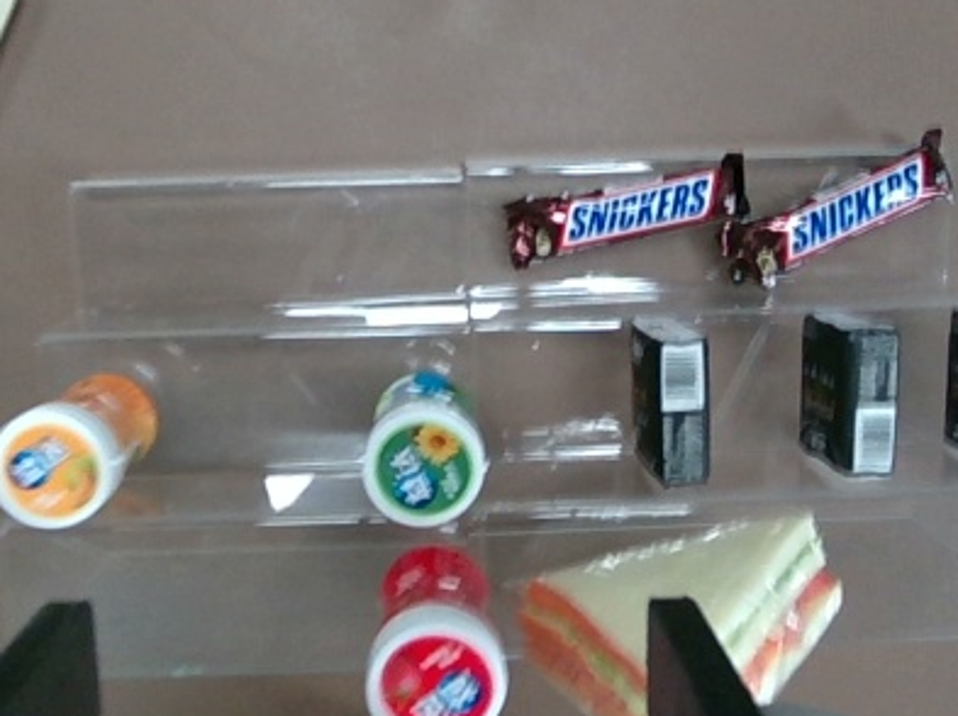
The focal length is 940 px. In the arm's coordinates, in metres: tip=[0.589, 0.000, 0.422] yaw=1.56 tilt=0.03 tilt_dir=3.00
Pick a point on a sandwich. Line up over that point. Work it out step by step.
Sandwich: at (756, 578)
Where the gripper would land: (425, 302)
Offset right in the image ≈ 0.144 m
Offset up in the image ≈ -0.101 m
Image right, in the arm's axes = (cos(yaw), sin(yaw)) = (cos(1.56), sin(1.56)) = (0.011, 1.000)
Image up, in the arm's axes = (-sin(yaw), cos(yaw)) = (-1.000, 0.011)
Move = offset right × image right + offset up × image up = 0.144 × (0.011, 1.000) + (-0.101) × (-1.000, 0.011) = (0.103, 0.143) m
Goal = tip + move = (0.589, 0.000) + (0.103, 0.143) = (0.692, 0.143) m
Distance to move = √(0.103² + 0.143²) = 0.176 m
Lined up before the move (within 0.02 m)? 0.176 ≥ 0.02, so no
